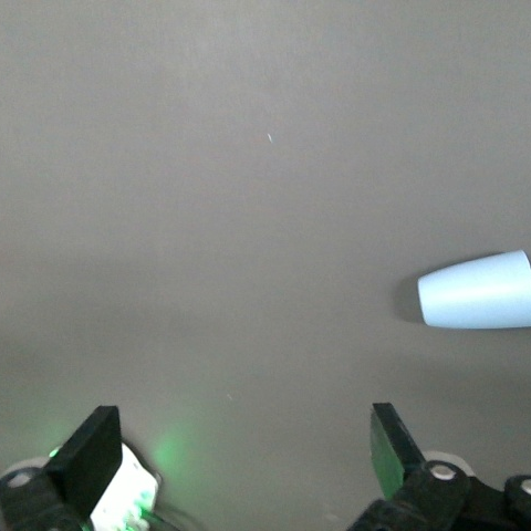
Wrist camera up/down from the gripper axis toward the cup at x=488, y=292 ... up
required lateral move for the cup at x=488, y=292 ... right
remaining stroke from the jaw tips to the cup at x=488, y=292 ... 25.4 cm
